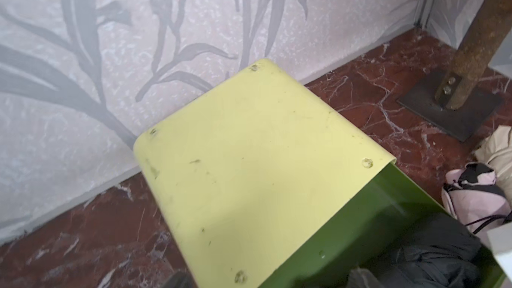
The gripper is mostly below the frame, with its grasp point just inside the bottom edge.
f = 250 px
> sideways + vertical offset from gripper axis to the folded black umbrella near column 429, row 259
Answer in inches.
Go 4.8 inches right and 2.9 inches down.
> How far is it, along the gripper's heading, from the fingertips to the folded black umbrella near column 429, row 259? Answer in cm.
Roughly 7.1 centimetres ahead of the tips.
